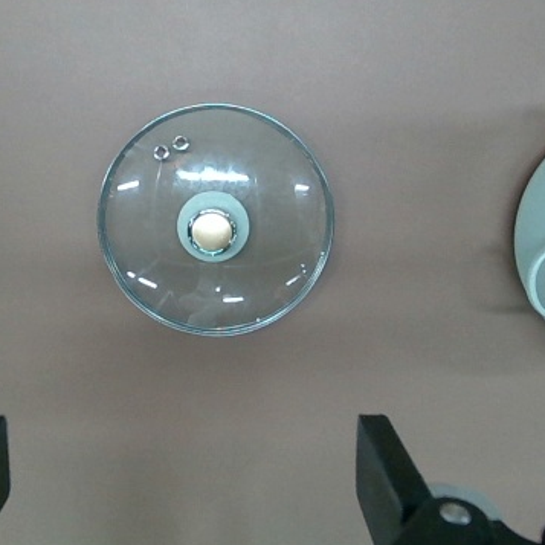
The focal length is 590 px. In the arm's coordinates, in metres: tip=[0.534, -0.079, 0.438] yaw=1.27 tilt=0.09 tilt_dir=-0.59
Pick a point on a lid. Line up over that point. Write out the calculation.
Lid: at (214, 206)
Spot straight below the gripper: (221, 196)
Error right in the picture ≈ -0.007 m
Error up in the picture ≈ -0.009 m
Picture right, in the arm's axes = (cos(yaw), sin(yaw)) = (cos(1.27), sin(1.27)) = (0.296, 0.955)
Picture up, in the arm's axes = (-sin(yaw), cos(yaw)) = (-0.955, 0.296)
Move = error right · picture right + error up · picture up = -0.007 · (0.296, 0.955) + (-0.009) · (-0.955, 0.296) = (0.007, -0.009) m
Target = tip + move = (0.534, -0.079) + (0.007, -0.009) = (0.541, -0.088) m
Length of the move = √(0.007² + (-0.009)²) = 0.011 m
Lined up before moving (within 0.02 m)? 0.011 < 0.02, so yes
